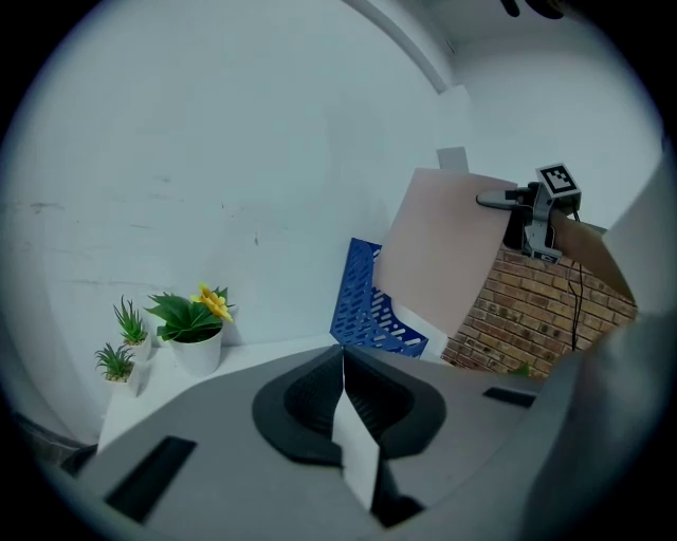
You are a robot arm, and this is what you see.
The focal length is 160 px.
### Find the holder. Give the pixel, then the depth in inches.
(369,308), 14.2 inches

